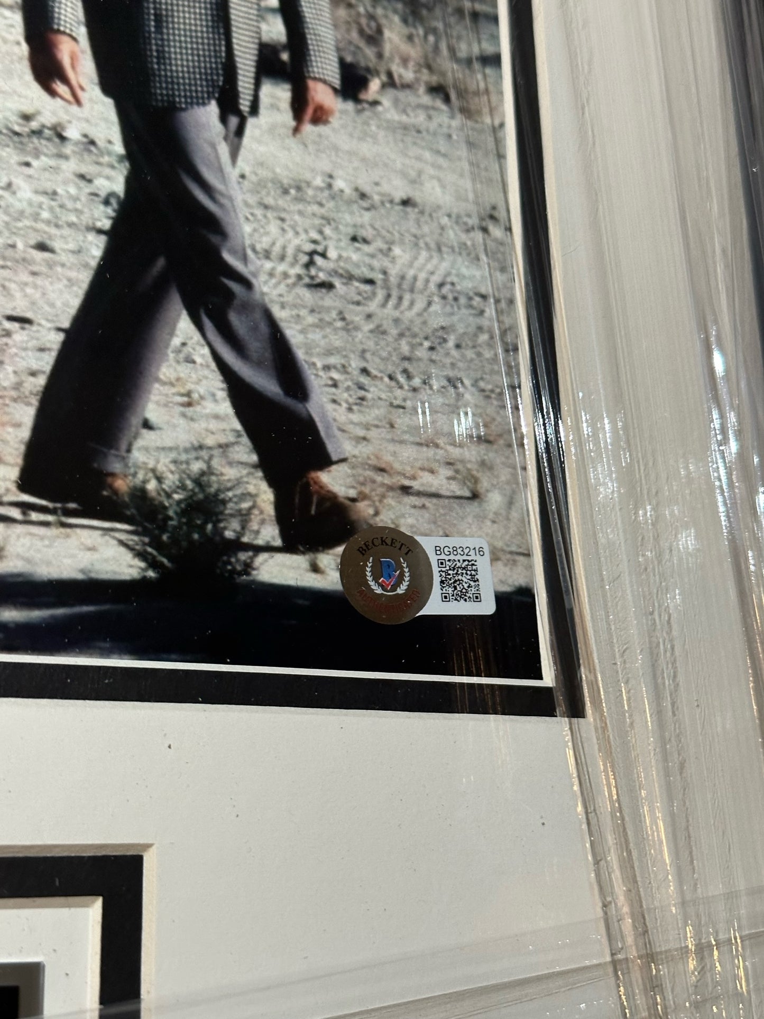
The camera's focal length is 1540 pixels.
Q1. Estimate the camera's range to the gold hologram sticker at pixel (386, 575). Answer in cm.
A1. 29.4

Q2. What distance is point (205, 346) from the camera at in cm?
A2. 29.4

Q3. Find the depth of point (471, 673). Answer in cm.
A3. 29.5

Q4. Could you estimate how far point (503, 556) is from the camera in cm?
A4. 30.4

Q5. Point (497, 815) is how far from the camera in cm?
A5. 28.9

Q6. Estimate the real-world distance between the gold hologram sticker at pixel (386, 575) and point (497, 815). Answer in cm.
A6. 5.0

